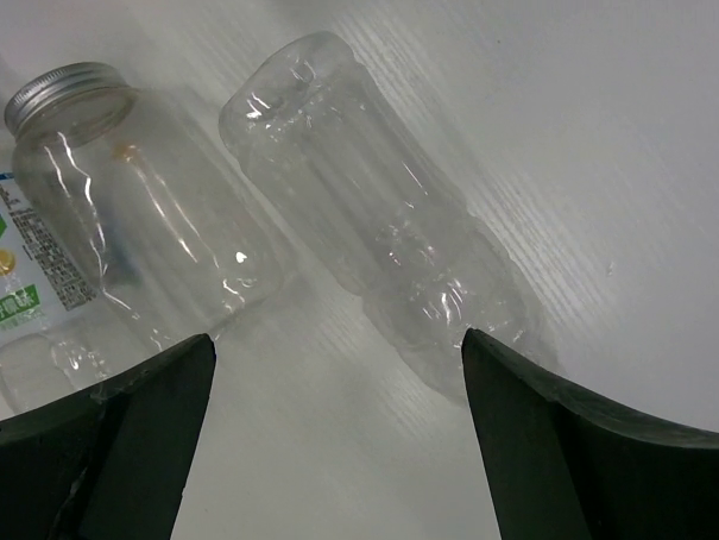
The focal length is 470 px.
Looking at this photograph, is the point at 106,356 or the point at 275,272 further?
the point at 275,272

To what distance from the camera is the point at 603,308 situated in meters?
0.233

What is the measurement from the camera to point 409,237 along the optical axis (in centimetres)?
23.6

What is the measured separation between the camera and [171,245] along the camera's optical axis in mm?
253

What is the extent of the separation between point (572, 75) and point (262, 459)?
26.2 cm

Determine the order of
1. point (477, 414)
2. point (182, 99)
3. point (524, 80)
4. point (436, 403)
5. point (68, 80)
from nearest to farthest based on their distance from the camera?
point (477, 414) → point (68, 80) → point (524, 80) → point (182, 99) → point (436, 403)

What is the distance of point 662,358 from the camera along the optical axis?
235mm

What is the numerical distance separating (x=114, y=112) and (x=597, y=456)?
0.703ft

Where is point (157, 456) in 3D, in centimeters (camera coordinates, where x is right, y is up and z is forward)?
(-4.6, -4.2, 10.4)

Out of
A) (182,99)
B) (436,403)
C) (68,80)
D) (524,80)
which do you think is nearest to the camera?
(68,80)

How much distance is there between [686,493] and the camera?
0.167ft

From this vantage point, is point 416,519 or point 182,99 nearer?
point 182,99

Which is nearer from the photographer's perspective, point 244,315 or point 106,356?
point 106,356

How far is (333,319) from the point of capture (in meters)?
0.252

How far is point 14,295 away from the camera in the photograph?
0.653 ft

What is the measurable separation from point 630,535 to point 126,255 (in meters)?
0.247

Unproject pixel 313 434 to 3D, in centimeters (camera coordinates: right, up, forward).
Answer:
(-2.7, -9.6, 27.0)

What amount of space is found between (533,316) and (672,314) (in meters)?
0.066

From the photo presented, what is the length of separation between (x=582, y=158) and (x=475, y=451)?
0.533 feet

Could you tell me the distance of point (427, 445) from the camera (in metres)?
0.262

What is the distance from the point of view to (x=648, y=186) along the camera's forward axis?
21.8 cm

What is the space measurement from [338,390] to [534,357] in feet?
0.349

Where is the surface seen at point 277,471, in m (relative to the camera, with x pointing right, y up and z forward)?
(-0.049, -0.121, 0.279)
